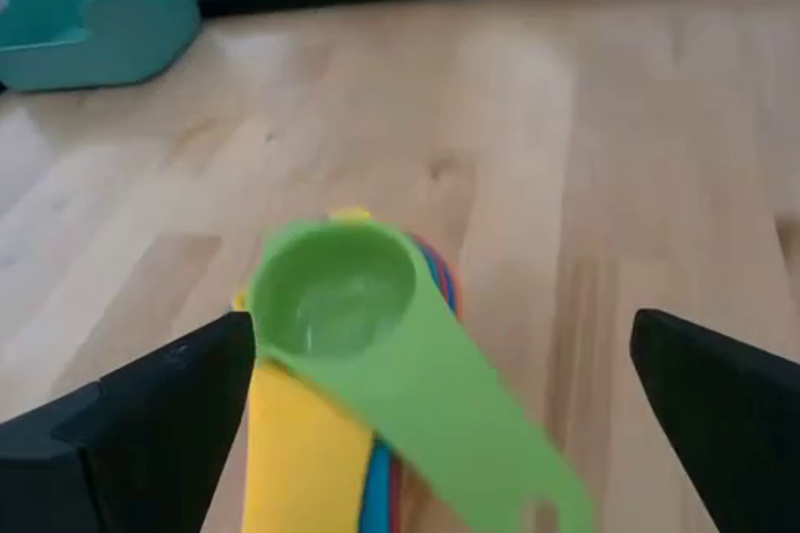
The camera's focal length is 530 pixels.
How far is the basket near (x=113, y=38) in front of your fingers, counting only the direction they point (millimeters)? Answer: 360
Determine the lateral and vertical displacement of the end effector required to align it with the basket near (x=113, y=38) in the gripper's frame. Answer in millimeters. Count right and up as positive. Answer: [-239, 70]
